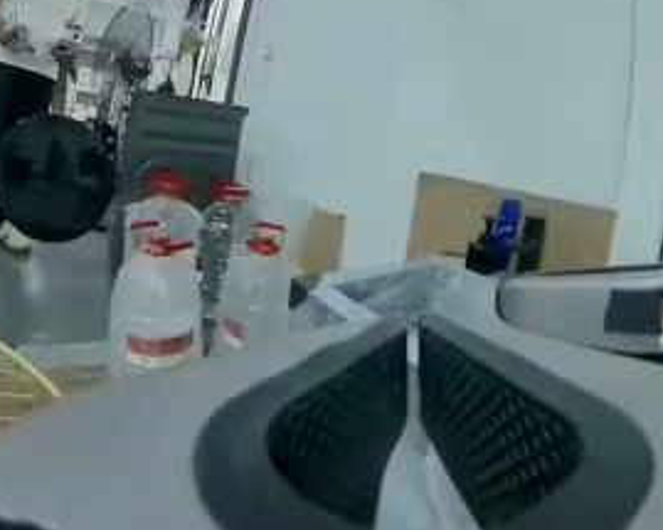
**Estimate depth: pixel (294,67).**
172.3 cm.

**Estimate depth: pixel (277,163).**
190.0 cm.

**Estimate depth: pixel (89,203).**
134.4 cm.

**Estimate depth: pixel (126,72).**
205.7 cm.

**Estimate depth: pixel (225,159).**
156.4 cm.

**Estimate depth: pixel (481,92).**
91.3 cm.

